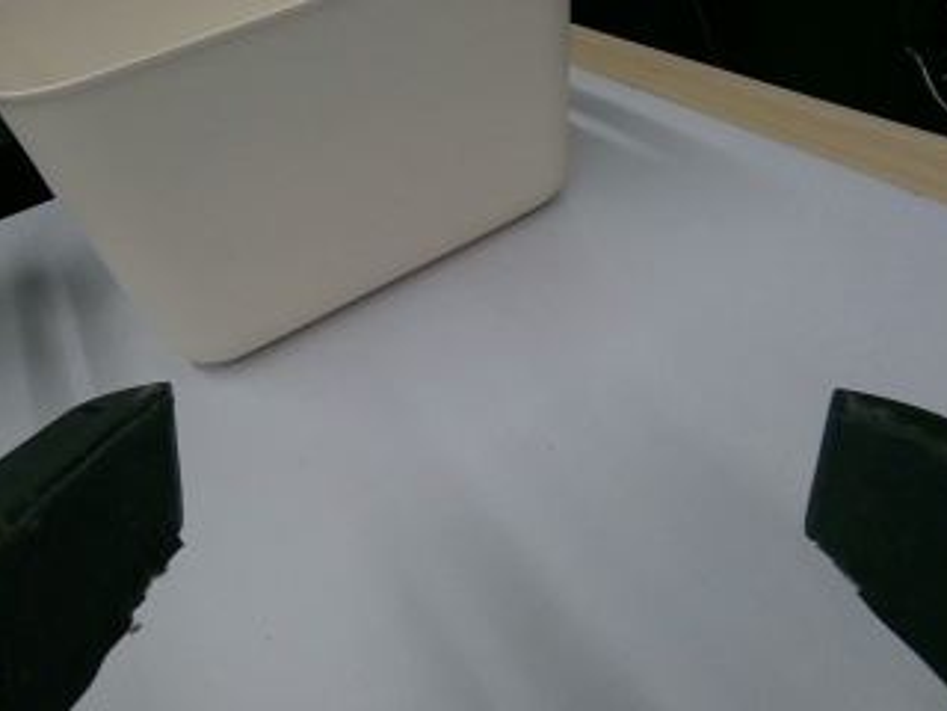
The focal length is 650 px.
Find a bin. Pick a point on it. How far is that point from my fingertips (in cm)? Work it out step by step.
Where the fingertips would meet: at (478, 392), depth ≈ 11.2 cm
Bin: at (291, 146), depth ≈ 26.0 cm
Ahead = object depth - fingertip depth = 26.0 - 11.2 = 14.8 cm
Right of the fingertips ≈ -6.4 cm
Down from the fingertips ≈ -9.1 cm
Straight-line distance = √(ahead² + right² + down²) = √(14.8² + (-6.4)² + (-9.1)²) = 18.5 cm
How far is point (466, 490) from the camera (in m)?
0.247
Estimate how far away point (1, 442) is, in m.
0.310
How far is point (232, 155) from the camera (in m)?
0.250
